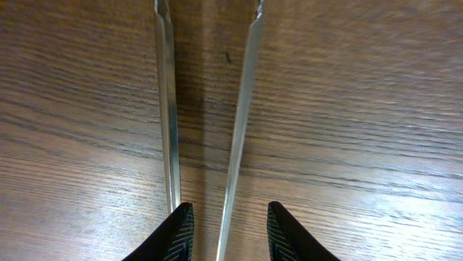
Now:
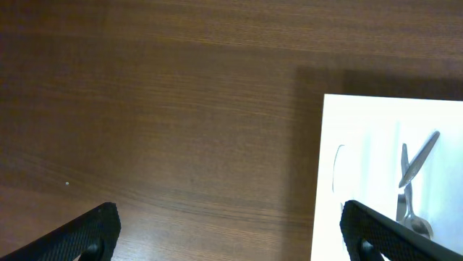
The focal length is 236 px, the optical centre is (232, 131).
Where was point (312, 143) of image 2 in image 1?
out of view
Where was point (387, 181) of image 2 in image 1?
out of view
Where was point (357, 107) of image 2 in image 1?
out of view
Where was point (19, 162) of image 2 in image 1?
out of view
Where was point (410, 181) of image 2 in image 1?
out of view
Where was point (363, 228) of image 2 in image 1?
on the gripper
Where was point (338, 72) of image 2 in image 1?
out of view
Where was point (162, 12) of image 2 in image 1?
out of view
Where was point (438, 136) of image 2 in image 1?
out of view
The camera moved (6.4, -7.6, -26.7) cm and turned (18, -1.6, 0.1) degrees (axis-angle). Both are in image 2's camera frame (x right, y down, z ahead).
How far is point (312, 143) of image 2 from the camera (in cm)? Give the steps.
Match in image 1: out of view, so can't triangulate
Depth by eye: about 34.6 cm
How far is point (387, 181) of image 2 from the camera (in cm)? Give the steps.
Match in image 1: out of view, so can't triangulate
Depth by eye: about 30.2 cm
